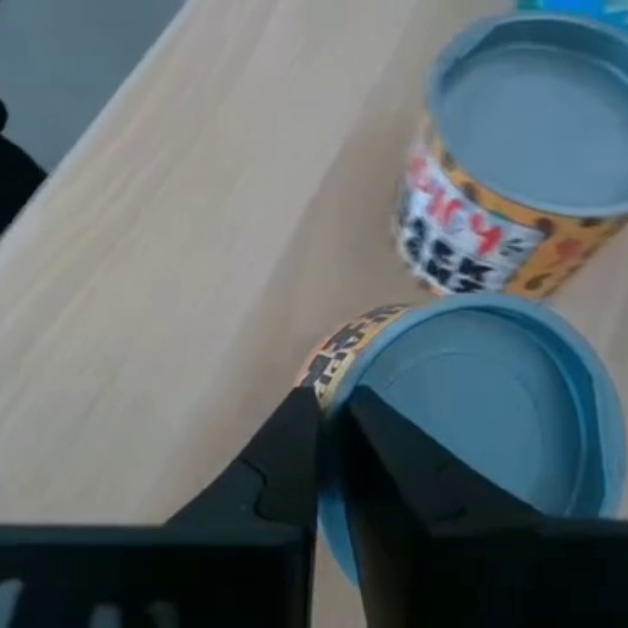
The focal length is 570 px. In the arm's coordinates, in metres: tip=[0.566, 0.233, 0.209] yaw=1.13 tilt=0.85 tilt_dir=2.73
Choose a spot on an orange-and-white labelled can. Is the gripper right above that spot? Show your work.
Orange-and-white labelled can: at (543, 159)
Where the gripper would land: (319, 472)
Gap right in the image ≈ 0.051 m
Gap up in the image ≈ 0.058 m
Image right, in the arm's axes = (cos(yaw), sin(yaw)) = (cos(1.13), sin(1.13)) = (0.427, 0.904)
Image up, in the arm's axes = (-sin(yaw), cos(yaw)) = (-0.904, 0.427)
Move = gap right * image right + gap up * image up = 0.051 * (0.427, 0.904) + 0.058 * (-0.904, 0.427) = (-0.031, 0.071) m
New position = tip + move = (0.566, 0.233) + (-0.031, 0.071) = (0.535, 0.304) m
Length of the move = sqrt((-0.031)^2 + 0.071^2) = 0.077 m
Lined up (within 0.02 m)? 0.077 >= 0.02, so no
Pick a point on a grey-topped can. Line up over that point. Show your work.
Grey-topped can: at (482, 419)
Where the gripper would land: (319, 472)
Gap right in the image ≈ 0.031 m
Gap up in the image ≈ 0.000 m
Image right, in the arm's axes = (cos(yaw), sin(yaw)) = (cos(1.13), sin(1.13)) = (0.427, 0.904)
Image up, in the arm's axes = (-sin(yaw), cos(yaw)) = (-0.904, 0.427)
Move = gap right * image right + gap up * image up = 0.031 * (0.427, 0.904) + 0.000 * (-0.904, 0.427) = (0.013, 0.028) m
New position = tip + move = (0.566, 0.233) + (0.013, 0.028) = (0.579, 0.261) m
Length of the move = sqrt(0.013^2 + 0.028^2) = 0.031 m
Lined up before moving (within 0.02 m)? 0.031 >= 0.02, so no
